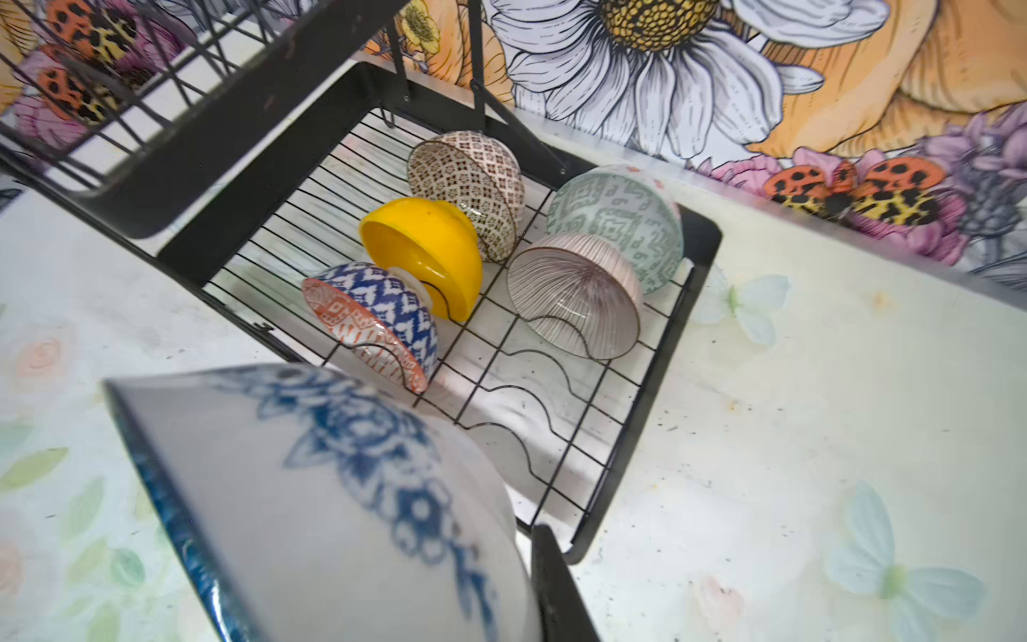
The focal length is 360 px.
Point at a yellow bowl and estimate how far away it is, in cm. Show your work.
Position in the image: (419, 235)
Edge pixels: (382, 206), (479, 289)
Apparent size = √((479 - 382)² + (289 - 206)²) = 128 px
Actual size ≈ 9.3 cm
Depth = focal length · actual size / apparent size = 360 · 9.3 / 128 = 26.2 cm
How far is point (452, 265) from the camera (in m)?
0.264
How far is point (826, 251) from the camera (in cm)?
38.1
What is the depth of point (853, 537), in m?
0.290
